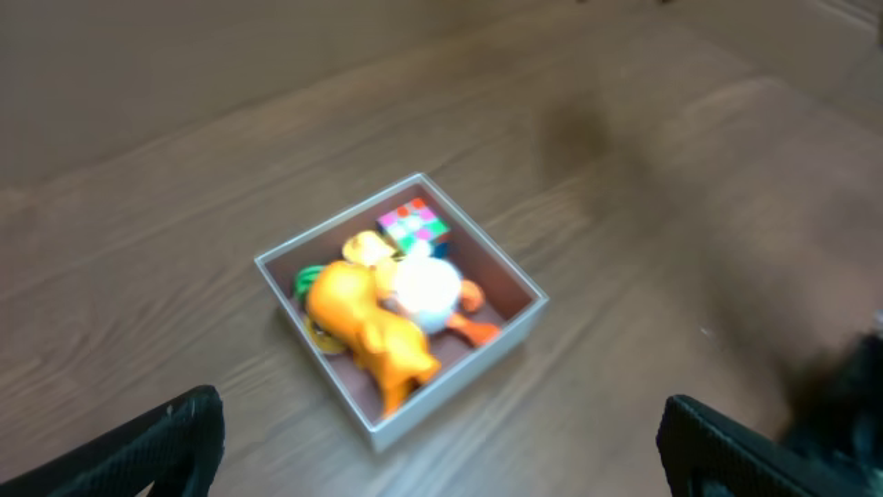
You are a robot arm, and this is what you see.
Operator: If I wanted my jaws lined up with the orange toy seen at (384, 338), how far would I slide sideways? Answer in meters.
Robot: Left by 0.049 m
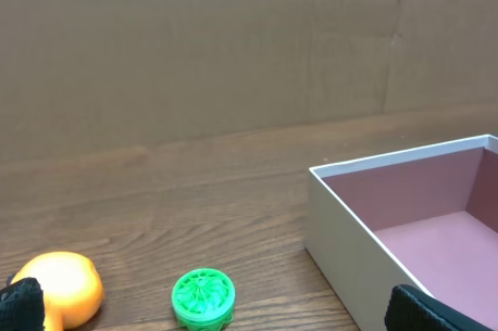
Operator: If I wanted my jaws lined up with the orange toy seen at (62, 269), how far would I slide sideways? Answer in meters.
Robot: Left by 0.120 m
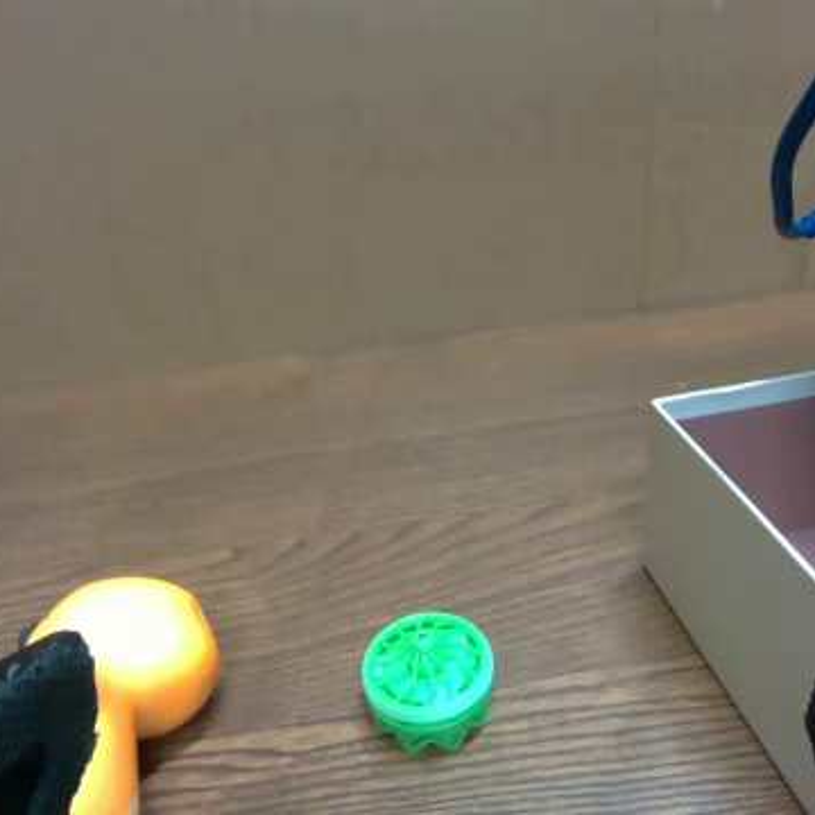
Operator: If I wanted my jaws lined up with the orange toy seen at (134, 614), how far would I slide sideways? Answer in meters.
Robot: Left by 0.120 m
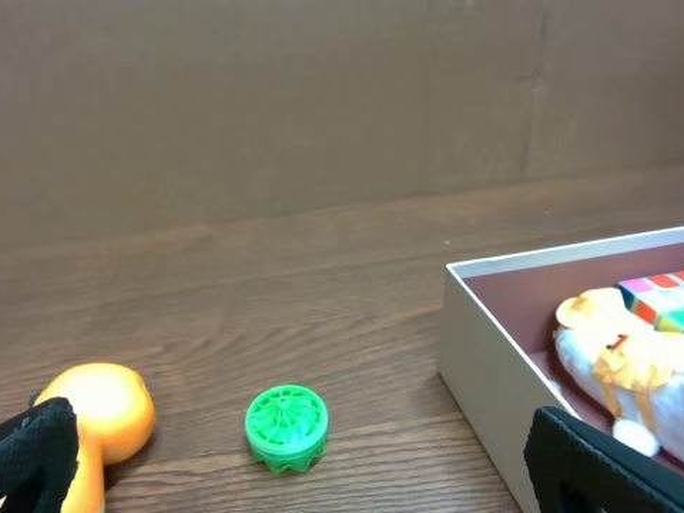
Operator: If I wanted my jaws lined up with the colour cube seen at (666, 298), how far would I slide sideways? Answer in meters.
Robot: Right by 0.239 m
